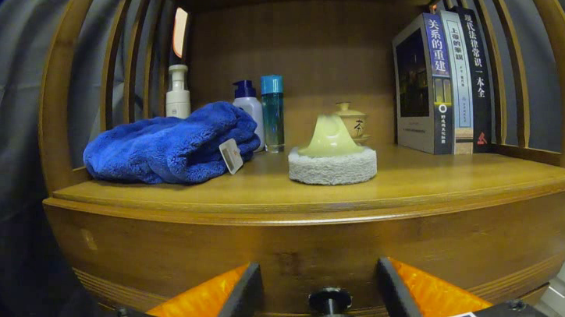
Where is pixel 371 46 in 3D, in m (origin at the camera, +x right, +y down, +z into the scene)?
(0.181, -0.278, 0.472)

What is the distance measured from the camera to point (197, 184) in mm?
225

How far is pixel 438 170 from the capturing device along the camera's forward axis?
8.69 inches

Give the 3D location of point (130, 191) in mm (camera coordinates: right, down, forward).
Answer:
(-140, 33, 202)

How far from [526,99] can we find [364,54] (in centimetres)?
34.5

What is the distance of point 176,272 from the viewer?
0.16 m

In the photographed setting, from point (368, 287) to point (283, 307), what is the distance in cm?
6.2

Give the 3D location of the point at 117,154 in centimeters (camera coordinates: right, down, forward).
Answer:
(-16.8, -0.6, 22.0)

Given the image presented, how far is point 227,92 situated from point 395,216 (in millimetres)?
469

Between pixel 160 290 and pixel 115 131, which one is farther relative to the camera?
pixel 115 131

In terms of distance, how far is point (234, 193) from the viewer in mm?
190

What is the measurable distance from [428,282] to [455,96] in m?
0.31

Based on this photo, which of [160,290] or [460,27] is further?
[460,27]

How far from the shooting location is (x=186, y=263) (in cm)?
16.0

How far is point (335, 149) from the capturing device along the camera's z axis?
200mm

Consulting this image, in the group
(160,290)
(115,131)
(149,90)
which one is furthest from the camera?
(149,90)

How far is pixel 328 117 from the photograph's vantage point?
22.1cm

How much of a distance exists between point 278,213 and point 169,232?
0.258 feet

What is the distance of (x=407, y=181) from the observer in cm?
19.0

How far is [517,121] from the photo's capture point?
227mm

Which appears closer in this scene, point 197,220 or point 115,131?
point 197,220

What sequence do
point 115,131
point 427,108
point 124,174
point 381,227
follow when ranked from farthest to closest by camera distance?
point 427,108 → point 115,131 → point 124,174 → point 381,227

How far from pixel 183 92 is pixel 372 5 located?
0.46m
